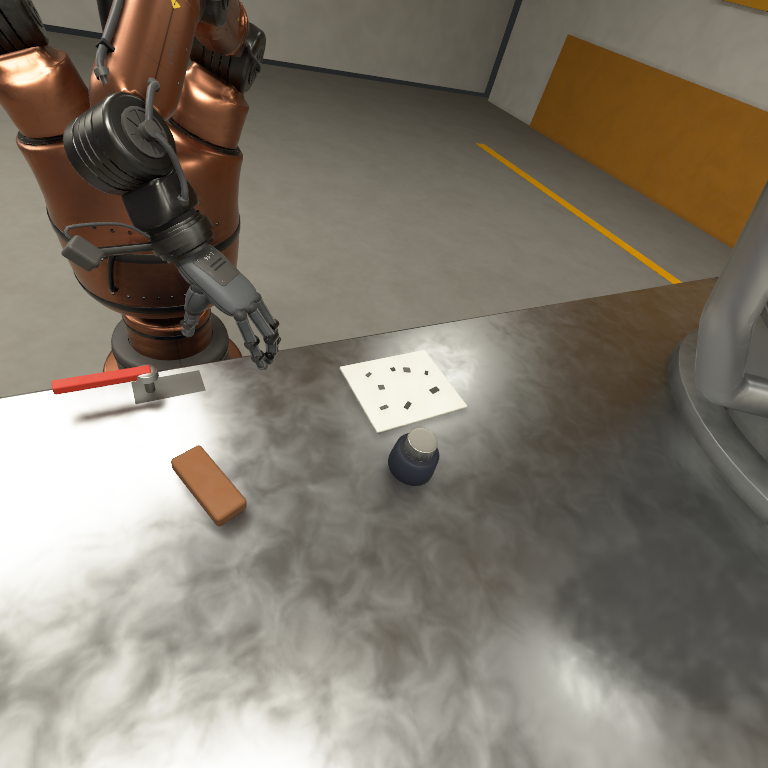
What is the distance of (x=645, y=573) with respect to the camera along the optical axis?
72.6 centimetres

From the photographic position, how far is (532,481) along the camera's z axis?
2.649 ft

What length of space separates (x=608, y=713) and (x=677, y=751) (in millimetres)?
94

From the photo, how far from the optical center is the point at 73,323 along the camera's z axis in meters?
1.959

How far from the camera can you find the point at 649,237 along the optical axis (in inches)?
179.46

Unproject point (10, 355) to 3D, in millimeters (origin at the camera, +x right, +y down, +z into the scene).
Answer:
(-1557, -119, 1767)

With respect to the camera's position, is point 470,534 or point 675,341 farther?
point 675,341

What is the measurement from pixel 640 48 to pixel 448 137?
266.7cm

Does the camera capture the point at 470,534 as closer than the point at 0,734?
No

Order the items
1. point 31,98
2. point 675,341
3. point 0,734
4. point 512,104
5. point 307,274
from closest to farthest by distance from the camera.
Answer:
point 0,734 < point 31,98 < point 675,341 < point 307,274 < point 512,104

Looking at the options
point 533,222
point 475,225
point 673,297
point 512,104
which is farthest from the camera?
point 512,104

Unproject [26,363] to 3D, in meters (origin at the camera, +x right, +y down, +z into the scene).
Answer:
(-1.483, -0.085, 1.758)

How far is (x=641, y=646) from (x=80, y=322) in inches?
92.22

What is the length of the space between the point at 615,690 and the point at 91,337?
2219 mm

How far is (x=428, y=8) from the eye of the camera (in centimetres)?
656.4

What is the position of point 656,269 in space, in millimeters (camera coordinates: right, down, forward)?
(2555, -1073, 3974)

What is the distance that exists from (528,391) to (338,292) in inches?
71.50

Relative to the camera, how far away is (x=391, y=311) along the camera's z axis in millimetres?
2583

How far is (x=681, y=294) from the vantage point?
1.556m

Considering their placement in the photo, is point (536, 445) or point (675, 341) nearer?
point (536, 445)

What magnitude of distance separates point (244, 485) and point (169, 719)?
0.293 m

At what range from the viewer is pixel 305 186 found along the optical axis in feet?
11.497

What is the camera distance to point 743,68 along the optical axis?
180.44 inches
